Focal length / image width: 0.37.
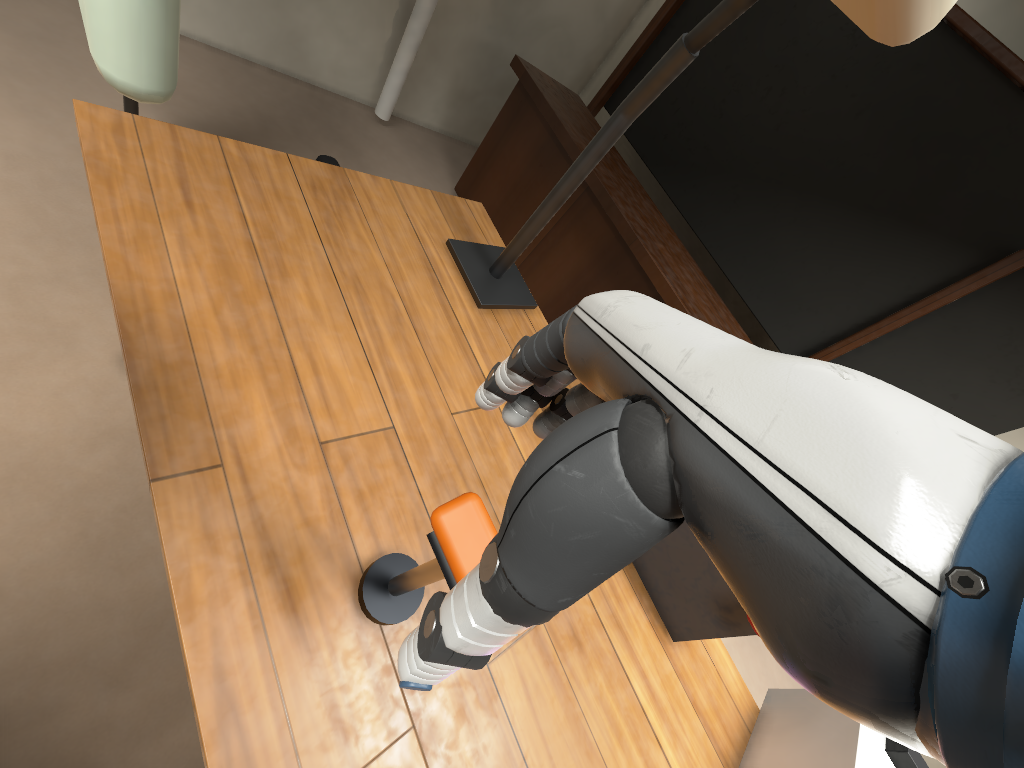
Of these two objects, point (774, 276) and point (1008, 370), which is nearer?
point (1008, 370)

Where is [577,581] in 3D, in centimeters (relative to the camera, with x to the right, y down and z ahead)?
(1.8, 5.6, 11.4)

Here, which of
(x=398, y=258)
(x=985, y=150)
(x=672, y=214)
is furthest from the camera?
(x=672, y=214)

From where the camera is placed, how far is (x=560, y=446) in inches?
4.35

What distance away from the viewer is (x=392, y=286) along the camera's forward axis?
978 mm

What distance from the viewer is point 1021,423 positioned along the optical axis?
5.881 feet

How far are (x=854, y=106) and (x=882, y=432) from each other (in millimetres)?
2940

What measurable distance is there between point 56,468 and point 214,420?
2.716ft

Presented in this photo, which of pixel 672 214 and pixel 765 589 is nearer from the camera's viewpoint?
pixel 765 589

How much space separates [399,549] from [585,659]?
43.1 centimetres

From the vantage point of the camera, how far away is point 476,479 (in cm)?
84.3

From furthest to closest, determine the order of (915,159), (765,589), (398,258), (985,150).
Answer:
(915,159) > (985,150) > (398,258) > (765,589)

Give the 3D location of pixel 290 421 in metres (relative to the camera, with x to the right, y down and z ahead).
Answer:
(-0.373, 0.063, 0.681)

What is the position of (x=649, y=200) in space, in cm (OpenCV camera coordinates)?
(80.6, -107.6, 237.0)

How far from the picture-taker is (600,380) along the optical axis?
5.34 inches

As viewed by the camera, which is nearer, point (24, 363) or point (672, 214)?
point (24, 363)

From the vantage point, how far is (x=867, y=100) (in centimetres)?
200.3

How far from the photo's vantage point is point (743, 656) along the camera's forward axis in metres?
2.20

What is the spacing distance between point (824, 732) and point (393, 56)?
357.1 centimetres

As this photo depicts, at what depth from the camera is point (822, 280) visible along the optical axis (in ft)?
7.26

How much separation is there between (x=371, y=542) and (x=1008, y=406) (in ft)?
8.91

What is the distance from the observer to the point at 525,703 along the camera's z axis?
0.68 m

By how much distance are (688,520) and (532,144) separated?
2649mm
